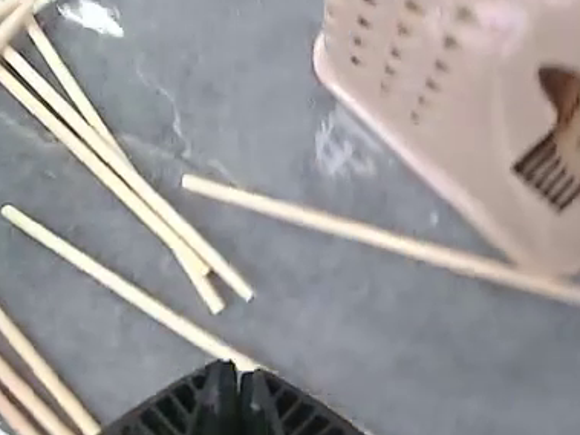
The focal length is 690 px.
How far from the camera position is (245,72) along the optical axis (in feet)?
0.98

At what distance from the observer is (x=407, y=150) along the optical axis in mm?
286

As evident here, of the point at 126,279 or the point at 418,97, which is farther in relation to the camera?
the point at 126,279

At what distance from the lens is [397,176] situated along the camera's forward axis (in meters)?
0.29

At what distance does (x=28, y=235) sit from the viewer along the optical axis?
28.6 cm

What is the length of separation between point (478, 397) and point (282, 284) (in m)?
0.09

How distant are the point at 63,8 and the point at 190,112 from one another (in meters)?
0.07

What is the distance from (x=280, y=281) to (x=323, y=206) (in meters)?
0.04

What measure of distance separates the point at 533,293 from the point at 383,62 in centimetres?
11.1

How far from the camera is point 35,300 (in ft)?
0.92

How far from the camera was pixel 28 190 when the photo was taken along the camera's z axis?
0.954 feet

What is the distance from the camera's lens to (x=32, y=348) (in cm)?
27.5

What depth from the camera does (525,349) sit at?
273 mm

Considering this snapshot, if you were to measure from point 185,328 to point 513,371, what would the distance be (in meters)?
0.13

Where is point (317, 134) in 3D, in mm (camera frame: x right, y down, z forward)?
(11, -35, 293)

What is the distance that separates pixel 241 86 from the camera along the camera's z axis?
0.978 ft

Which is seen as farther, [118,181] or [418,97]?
[118,181]

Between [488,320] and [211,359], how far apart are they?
0.11m

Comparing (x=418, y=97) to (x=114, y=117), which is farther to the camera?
(x=114, y=117)

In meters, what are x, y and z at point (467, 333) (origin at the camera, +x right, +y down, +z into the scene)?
(0.070, 0.046, 0.275)

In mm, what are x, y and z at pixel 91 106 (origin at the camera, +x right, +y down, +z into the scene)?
(-84, -47, 296)
